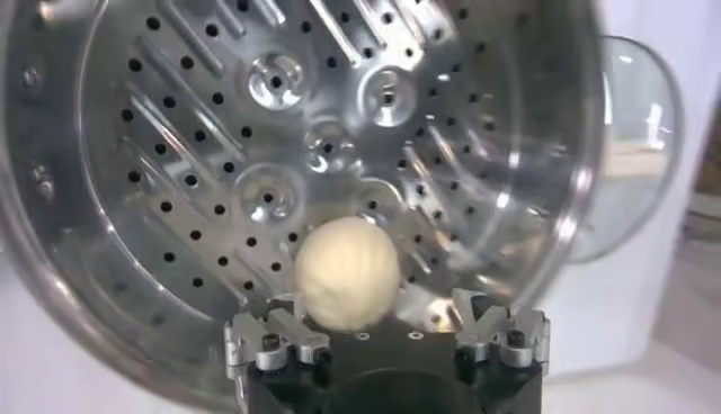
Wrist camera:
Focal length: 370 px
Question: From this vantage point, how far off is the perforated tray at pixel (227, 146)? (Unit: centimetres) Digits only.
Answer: 23.7

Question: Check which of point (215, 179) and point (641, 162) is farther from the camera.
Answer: point (641, 162)

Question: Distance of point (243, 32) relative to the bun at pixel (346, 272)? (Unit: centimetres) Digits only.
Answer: 15.6

